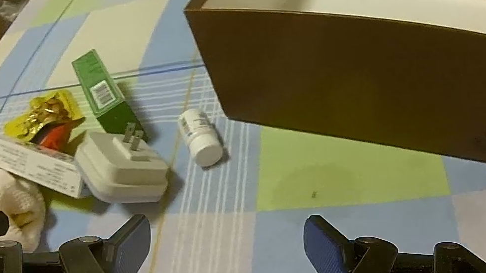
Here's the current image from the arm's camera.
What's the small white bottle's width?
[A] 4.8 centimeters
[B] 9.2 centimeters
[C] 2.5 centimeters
C
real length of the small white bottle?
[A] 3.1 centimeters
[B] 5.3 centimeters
B
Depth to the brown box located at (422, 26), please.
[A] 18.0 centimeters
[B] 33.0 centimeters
A
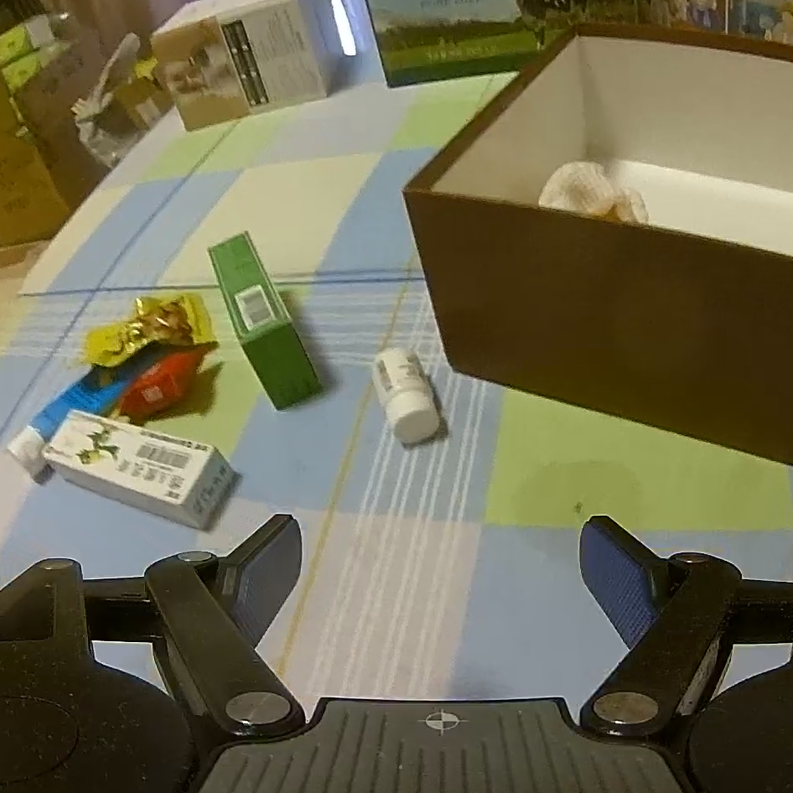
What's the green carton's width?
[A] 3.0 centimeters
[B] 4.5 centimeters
A
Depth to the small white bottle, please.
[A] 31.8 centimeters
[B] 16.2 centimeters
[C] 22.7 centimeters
A
